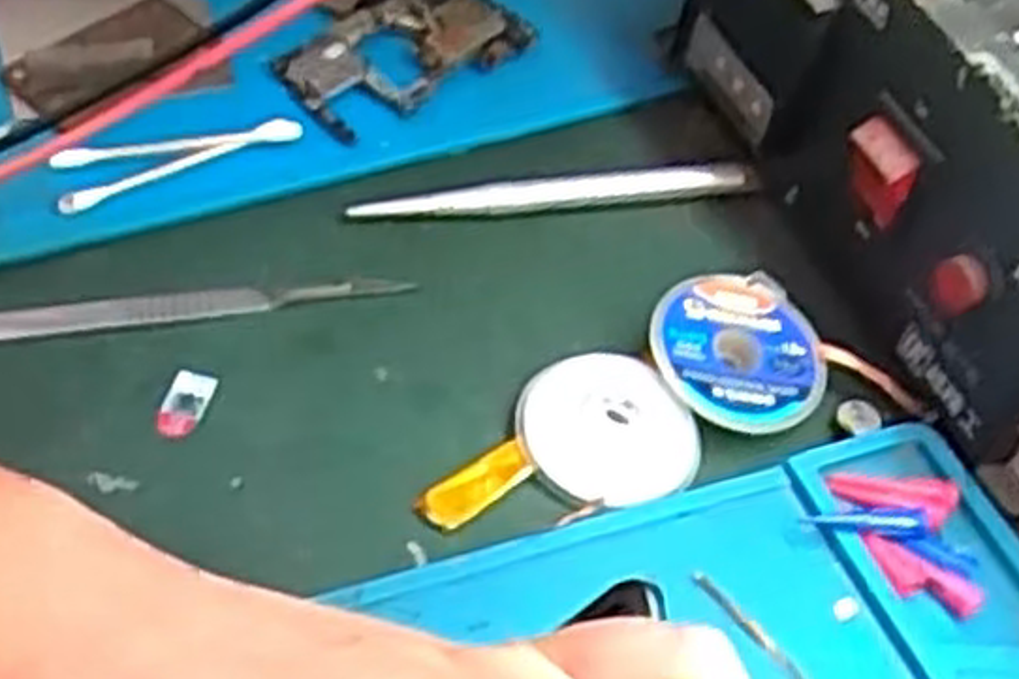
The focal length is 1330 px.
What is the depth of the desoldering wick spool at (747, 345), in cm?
33.7
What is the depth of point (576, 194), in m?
0.374
